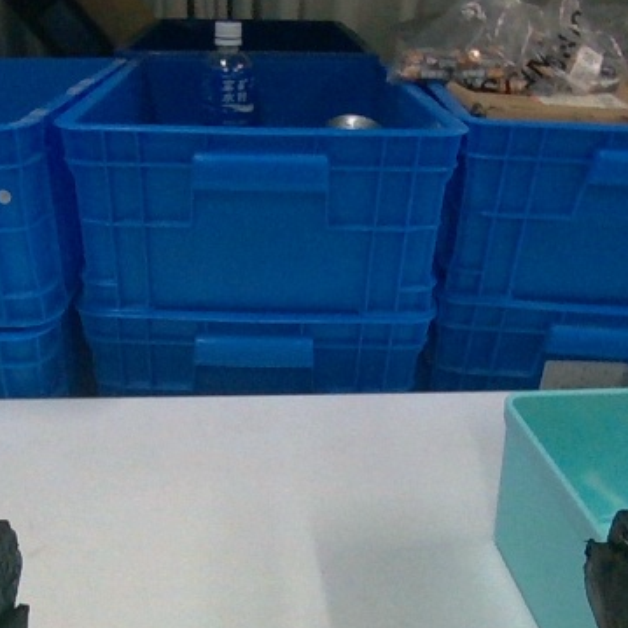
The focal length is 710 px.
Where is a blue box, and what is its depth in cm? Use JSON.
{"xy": [293, 214], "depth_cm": 56.5}
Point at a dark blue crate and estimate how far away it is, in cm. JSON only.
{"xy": [618, 214], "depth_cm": 59.9}
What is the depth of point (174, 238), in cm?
57.7
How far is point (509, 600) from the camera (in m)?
0.406
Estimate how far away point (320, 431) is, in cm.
55.1
